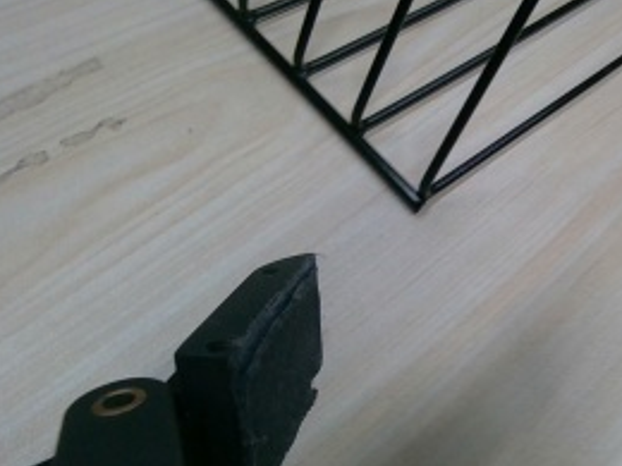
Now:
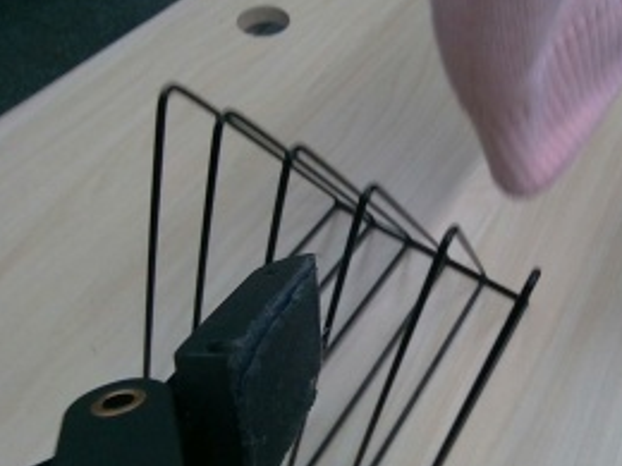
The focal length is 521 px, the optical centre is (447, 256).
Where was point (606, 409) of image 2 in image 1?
out of view
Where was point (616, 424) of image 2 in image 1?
out of view
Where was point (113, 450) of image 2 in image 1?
on the gripper
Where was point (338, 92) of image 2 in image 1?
out of view
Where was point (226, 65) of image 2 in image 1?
out of view
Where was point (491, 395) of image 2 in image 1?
out of view
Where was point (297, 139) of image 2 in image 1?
out of view
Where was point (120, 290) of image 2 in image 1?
out of view
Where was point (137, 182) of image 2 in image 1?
out of view
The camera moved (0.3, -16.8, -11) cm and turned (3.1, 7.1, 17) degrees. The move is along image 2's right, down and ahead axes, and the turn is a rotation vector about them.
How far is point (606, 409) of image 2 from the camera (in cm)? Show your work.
In image 1: out of view, so can't triangulate
Estimated depth ≈ 33.2 cm
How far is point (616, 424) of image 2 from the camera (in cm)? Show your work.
In image 1: out of view, so can't triangulate
Estimated depth ≈ 32.8 cm
